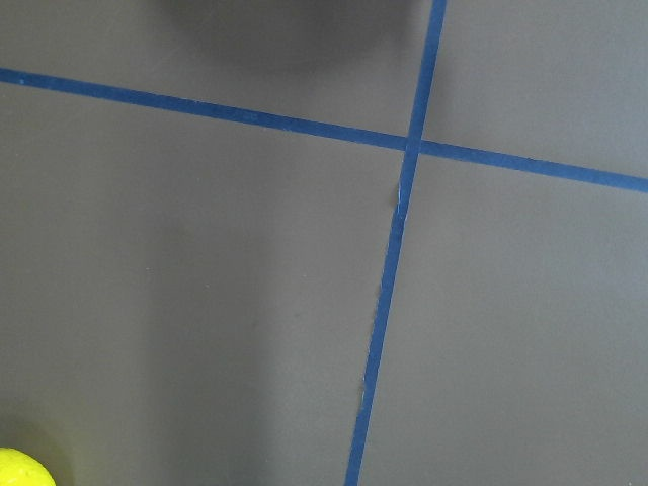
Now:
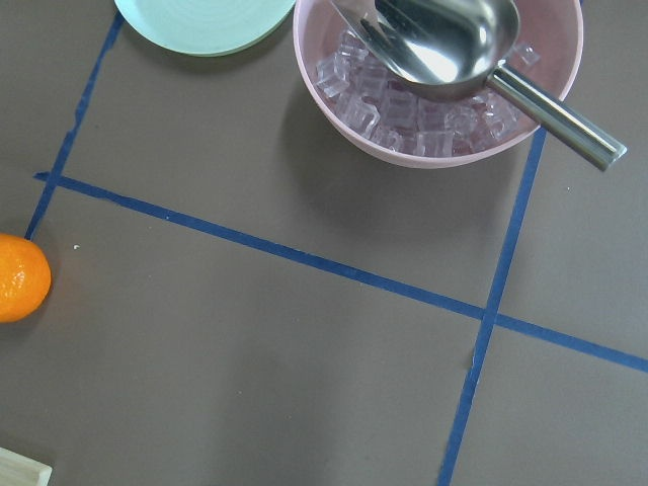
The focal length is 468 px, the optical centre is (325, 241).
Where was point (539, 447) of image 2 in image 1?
[476, 275]
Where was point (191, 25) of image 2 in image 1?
out of view
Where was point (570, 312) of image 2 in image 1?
[501, 127]
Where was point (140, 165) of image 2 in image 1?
out of view
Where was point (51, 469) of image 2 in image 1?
out of view
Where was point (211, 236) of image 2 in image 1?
[79, 97]
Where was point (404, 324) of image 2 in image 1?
[319, 167]
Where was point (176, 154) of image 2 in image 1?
[15, 0]
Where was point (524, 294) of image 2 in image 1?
[450, 113]
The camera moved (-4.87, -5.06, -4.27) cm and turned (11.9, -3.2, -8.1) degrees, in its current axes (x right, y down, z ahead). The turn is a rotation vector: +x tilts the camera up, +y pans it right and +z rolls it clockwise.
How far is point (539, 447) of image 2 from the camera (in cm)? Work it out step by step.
Same point in image 1: (476, 275)
Lens distortion: small
Without the rotation = (476, 275) rotated by (-11.9, 3.2, 8.1) degrees = (499, 402)
Parallax in y = 402 − 447 = -45 px
Pixels from centre = 402 − 241 = 161 px
Depth = (focal length × move down − pixels from centre × move ahead) / parallax = (468 × (-5.06) − 161 × (-4.27)) / (-45) = (-2368.08 − (-687.47)) / (-45) = -1680.61 / (-45) = 37.3 cm
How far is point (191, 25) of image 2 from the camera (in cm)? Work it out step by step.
Same point in image 1: out of view, so can't triangulate
Estimated depth ≈ 43.4 cm
